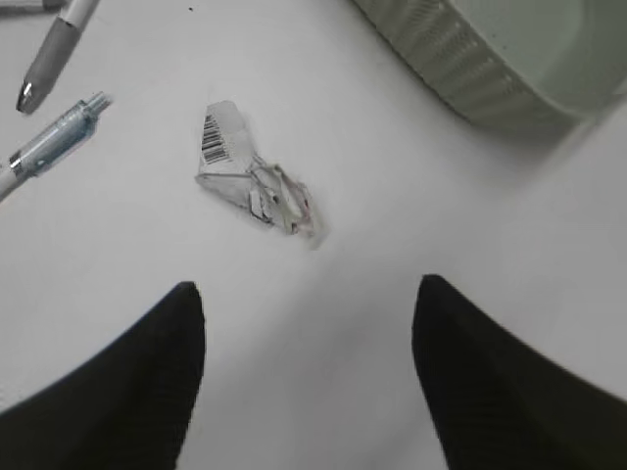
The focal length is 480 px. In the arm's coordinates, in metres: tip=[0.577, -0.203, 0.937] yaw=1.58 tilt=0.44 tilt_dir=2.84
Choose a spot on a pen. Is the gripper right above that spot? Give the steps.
Pen: at (71, 23)
Where the gripper would land: (266, 259)
Offset right in the image: about -0.103 m
Offset up in the image: about 0.128 m
Image right, in the arm's axes = (cos(yaw), sin(yaw)) = (cos(1.58), sin(1.58)) = (-0.009, 1.000)
Image up, in the arm's axes = (-sin(yaw), cos(yaw)) = (-1.000, -0.009)
Move = offset right * image right + offset up * image up = -0.103 * (-0.009, 1.000) + 0.128 * (-1.000, -0.009) = (-0.127, -0.104) m
Goal = tip + move = (0.577, -0.203) + (-0.127, -0.104) = (0.450, -0.307) m
Length of the move = sqrt((-0.127)^2 + (-0.104)^2) = 0.164 m
Lined up (within 0.02 m)? 0.164 >= 0.02, so no
